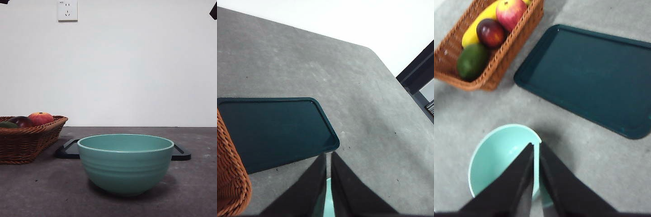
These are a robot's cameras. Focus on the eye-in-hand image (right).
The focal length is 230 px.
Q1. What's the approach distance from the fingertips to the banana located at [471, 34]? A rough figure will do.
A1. Around 43 cm.

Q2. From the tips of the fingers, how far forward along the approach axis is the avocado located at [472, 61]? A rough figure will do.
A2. Around 35 cm.

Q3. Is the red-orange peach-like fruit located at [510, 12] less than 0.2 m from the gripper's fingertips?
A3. No.

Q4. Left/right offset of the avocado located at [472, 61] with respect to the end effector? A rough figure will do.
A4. Left: 13 cm.

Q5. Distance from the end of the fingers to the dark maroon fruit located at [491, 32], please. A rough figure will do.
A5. Around 40 cm.

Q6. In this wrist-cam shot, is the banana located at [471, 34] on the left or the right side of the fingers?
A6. Left.

